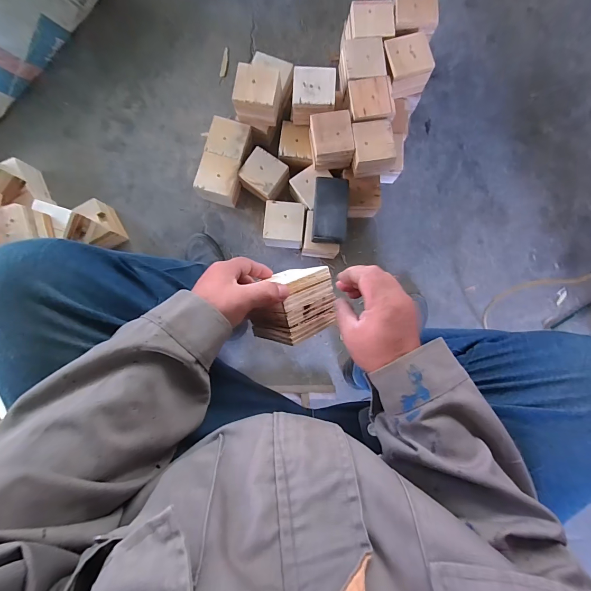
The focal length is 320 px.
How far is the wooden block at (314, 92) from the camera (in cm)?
71.0
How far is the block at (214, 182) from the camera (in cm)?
79.9
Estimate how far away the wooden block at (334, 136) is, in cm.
70.8
